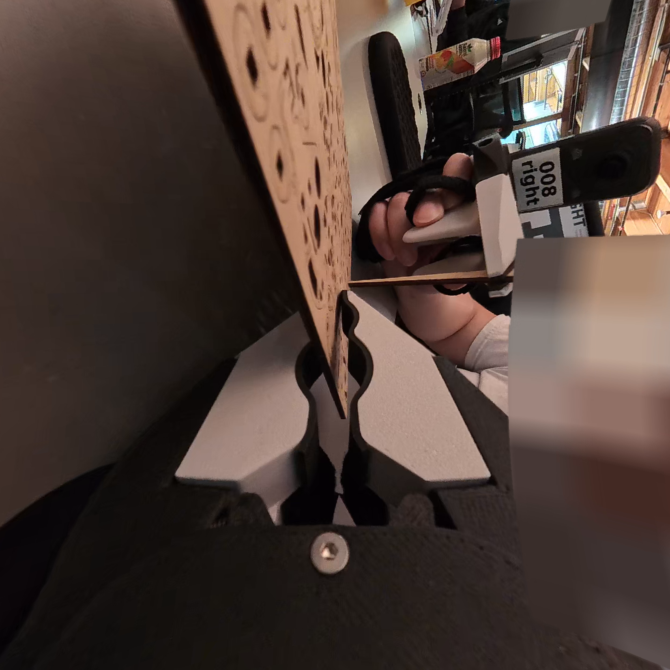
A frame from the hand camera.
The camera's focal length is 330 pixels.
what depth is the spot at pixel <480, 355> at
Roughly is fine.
0.41 metres from the camera.
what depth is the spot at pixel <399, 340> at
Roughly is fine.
0.10 metres from the camera.
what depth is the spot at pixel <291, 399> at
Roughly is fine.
0.08 metres from the camera.
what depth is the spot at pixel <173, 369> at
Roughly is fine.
0.11 metres from the camera.
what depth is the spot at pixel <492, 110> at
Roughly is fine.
2.02 metres from the camera.
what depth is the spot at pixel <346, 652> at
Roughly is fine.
0.04 metres from the camera.
